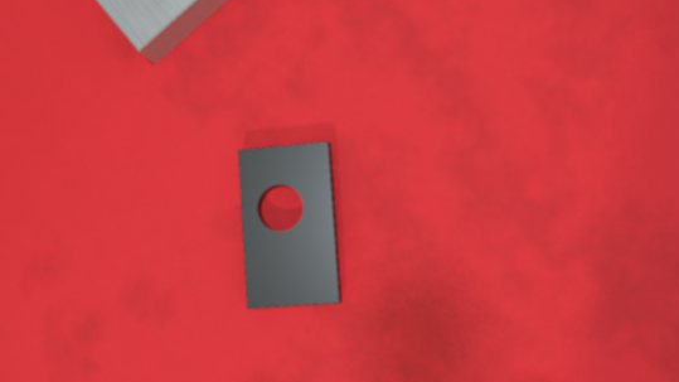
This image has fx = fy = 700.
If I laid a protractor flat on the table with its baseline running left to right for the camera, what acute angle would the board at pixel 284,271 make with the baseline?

86 deg

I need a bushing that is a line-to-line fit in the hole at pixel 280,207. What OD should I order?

23mm

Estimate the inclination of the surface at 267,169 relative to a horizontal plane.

0 deg

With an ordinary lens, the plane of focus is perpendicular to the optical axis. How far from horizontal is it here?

9 deg

